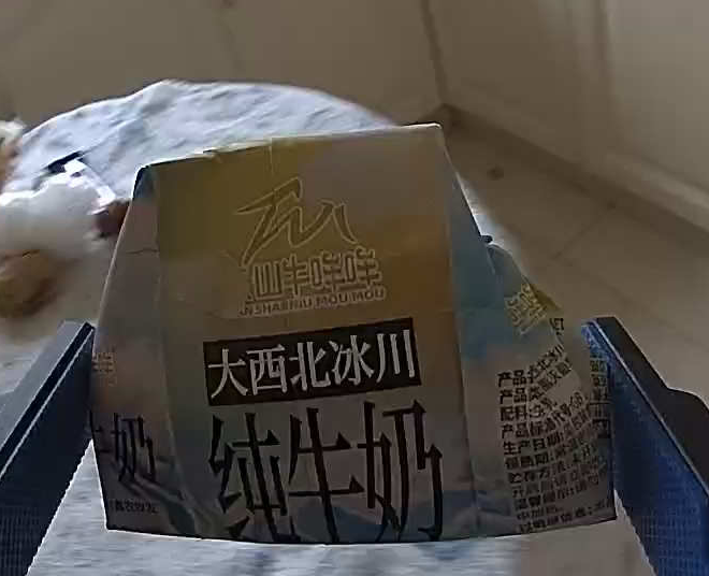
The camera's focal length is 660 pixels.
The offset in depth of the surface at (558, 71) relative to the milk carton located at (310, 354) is 100.8 centimeters.
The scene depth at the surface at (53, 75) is 96.7 centimeters.
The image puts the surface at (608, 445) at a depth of 9.8 centimeters.
